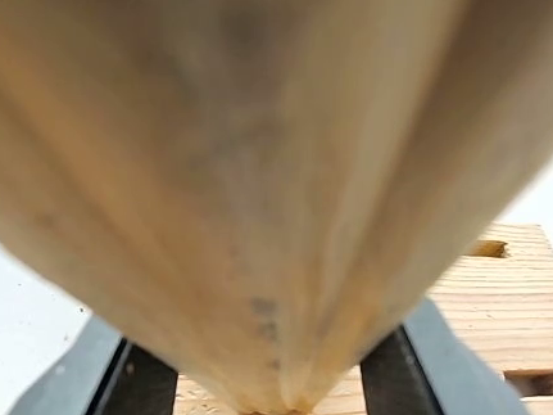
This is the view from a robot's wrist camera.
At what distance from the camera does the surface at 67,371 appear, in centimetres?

around 6.1 centimetres

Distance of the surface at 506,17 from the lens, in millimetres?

around 40 millimetres

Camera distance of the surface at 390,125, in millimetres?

around 44 millimetres

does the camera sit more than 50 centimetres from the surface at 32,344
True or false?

false

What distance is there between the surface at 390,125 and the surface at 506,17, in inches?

around 0.6 inches

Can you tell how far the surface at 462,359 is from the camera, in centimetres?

around 6.2 centimetres

